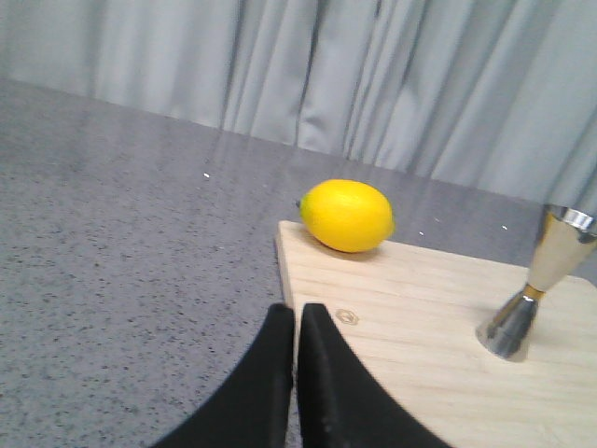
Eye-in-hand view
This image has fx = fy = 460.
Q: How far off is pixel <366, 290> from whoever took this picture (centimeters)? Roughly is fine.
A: Roughly 38cm from the viewpoint.
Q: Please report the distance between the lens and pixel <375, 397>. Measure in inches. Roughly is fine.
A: Estimated at 3in.
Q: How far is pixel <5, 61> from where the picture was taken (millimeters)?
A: Looks like 633mm.
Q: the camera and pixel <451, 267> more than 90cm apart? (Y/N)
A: N
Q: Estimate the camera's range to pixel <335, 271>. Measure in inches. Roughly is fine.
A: Roughly 15in from the viewpoint.
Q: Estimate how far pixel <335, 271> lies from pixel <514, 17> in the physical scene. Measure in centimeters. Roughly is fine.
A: About 55cm.
